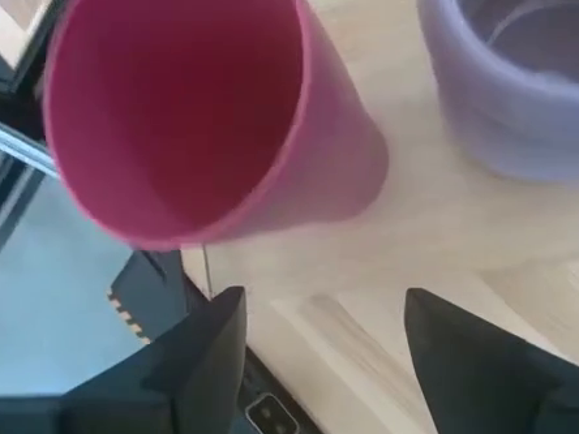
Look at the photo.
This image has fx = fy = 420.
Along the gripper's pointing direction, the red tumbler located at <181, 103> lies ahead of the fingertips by 0.042 m.
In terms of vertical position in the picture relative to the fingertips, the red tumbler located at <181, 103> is further up.
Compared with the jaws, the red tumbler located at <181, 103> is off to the left.
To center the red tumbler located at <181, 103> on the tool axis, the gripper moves 0.046 m to the left and 0.047 m up.
